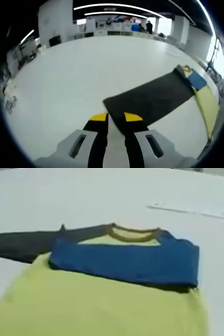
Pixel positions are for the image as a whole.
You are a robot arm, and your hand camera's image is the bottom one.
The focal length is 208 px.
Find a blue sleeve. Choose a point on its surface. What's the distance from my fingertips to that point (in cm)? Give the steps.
Where the fingertips would meet: at (127, 333), depth ≈ 12.8 cm
Blue sleeve: at (129, 263), depth ≈ 41.5 cm
Ahead = object depth - fingertip depth = 41.5 - 12.8 = 28.7 cm
Right of the fingertips ≈ 2.7 cm
Down from the fingertips ≈ -2.7 cm
Distance = sqrt(ahead^2 + right^2 + down^2) = sqrt(28.7^2 + 2.7^2 + (-2.7)^2) = 29.0 cm
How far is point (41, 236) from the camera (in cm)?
52.8
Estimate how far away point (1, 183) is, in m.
1.07
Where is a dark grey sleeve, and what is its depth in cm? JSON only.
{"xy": [12, 243], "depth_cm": 50.6}
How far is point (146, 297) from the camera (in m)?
0.34
